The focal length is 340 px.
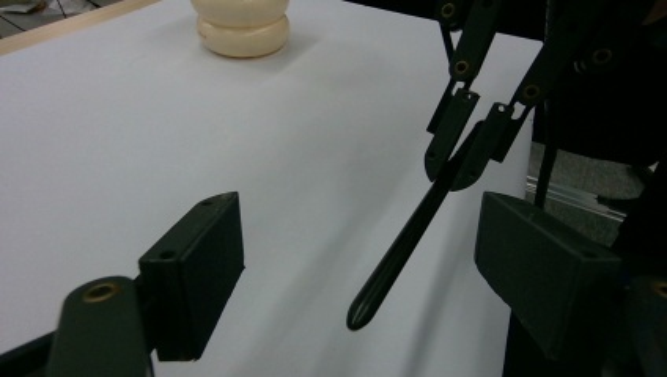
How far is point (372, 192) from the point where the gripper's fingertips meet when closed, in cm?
13.6

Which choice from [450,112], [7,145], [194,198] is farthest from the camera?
[7,145]

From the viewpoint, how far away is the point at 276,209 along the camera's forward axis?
0.756ft

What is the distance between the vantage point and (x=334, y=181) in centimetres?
25.3

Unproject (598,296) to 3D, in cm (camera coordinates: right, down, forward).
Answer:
(5.1, 2.1, 6.6)

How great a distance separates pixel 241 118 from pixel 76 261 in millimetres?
162

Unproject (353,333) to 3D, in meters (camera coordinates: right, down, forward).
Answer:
(0.010, 0.075, 0.176)

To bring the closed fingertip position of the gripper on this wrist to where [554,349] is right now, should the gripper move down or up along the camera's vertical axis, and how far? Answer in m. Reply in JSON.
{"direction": "down", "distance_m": 0.026}

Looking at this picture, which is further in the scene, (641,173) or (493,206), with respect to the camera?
(641,173)

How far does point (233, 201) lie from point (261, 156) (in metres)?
0.180

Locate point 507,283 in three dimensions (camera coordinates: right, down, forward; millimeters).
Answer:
(45, 24, 87)

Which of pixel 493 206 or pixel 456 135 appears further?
pixel 456 135

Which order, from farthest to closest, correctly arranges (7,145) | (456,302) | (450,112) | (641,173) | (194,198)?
1. (641,173)
2. (7,145)
3. (194,198)
4. (456,302)
5. (450,112)

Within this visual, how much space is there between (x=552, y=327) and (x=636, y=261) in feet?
0.974

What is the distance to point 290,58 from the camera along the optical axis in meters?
0.384

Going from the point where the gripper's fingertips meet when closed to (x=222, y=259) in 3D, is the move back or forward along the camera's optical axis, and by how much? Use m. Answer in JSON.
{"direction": "back", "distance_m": 0.028}

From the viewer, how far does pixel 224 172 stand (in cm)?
25.2

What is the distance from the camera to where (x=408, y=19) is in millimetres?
499

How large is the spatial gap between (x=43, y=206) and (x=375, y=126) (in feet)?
0.818

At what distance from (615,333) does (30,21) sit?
2.373 meters

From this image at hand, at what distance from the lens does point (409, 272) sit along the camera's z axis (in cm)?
20.4

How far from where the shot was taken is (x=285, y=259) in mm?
204

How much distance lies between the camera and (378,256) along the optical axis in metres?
0.210

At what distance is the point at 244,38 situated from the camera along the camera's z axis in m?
0.354

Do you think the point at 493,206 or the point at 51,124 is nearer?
the point at 493,206

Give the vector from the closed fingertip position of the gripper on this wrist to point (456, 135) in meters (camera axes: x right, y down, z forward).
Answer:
(0.042, -0.030, 0.030)

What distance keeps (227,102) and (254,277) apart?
0.185 m
